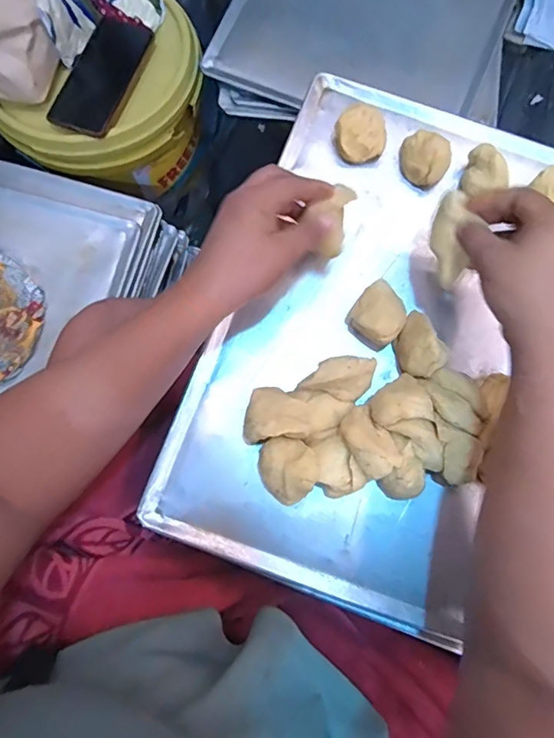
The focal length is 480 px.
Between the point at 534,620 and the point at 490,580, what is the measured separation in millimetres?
32

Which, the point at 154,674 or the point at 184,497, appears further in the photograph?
the point at 184,497

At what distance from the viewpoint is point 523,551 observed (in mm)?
289

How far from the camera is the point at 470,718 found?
286mm

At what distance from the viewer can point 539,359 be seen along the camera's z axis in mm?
296

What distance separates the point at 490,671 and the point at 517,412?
159 mm

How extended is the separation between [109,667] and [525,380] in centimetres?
34.6

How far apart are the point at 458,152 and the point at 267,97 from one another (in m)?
0.258

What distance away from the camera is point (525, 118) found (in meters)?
0.915

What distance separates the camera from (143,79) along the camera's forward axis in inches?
23.82

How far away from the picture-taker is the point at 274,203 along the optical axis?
35.3cm

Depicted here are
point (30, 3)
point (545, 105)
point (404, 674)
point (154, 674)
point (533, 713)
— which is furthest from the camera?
point (545, 105)

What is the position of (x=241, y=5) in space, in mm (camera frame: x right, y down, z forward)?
(-44, -455, 587)

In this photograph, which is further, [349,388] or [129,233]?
[129,233]

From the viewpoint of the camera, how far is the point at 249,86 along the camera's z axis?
0.574 meters

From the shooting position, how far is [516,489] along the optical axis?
29.8cm

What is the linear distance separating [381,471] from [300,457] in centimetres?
6.3

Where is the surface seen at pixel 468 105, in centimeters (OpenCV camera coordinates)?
(23.2, -31.9, 55.6)

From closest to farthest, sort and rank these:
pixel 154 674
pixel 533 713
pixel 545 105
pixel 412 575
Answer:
pixel 533 713 < pixel 154 674 < pixel 412 575 < pixel 545 105

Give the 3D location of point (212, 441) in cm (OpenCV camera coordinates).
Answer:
(-5.4, 6.1, 40.7)

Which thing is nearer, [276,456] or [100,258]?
[276,456]

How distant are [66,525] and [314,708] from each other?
251 millimetres

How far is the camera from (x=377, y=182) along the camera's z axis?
0.450 metres
